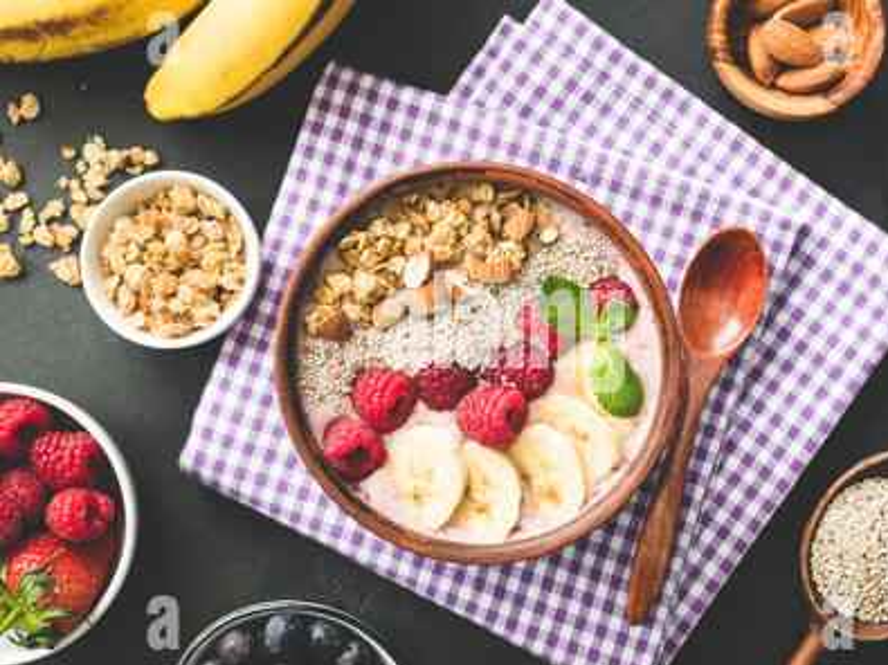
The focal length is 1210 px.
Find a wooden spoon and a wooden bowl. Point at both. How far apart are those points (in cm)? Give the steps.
Wooden spoon: at (704, 353), depth ≈ 51.0 cm
Wooden bowl: at (351, 495), depth ≈ 49.6 cm
Gap in the image plane ≈ 15.8 cm
Depth gap = 51.0 - 49.6 = 1.4 cm
Straight-line distance = √(gap in the image plane² + depth gap²) = √(15.8² + 1.4²) = 15.9 cm
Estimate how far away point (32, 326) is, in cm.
56.4
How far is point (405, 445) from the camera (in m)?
0.501
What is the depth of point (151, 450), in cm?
56.3
